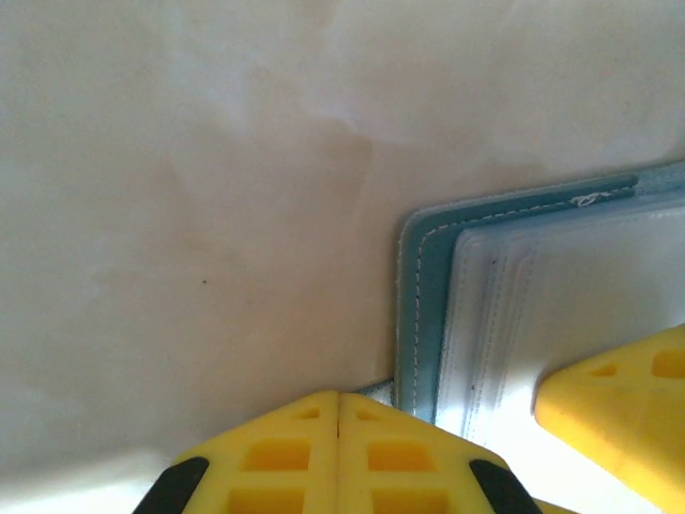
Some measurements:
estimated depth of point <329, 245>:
3.0 inches
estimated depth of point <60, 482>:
3.1 inches
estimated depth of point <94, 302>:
2.6 inches
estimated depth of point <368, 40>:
2.5 inches
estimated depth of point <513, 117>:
3.1 inches
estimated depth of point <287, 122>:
2.5 inches
